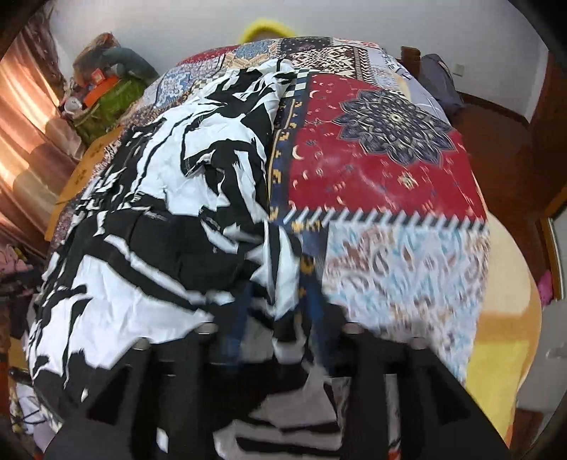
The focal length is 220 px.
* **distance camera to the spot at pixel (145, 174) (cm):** 22.2
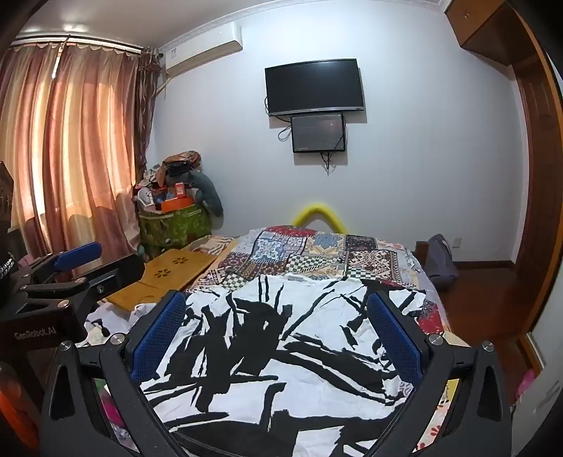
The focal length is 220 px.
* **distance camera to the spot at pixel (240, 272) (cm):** 82.6
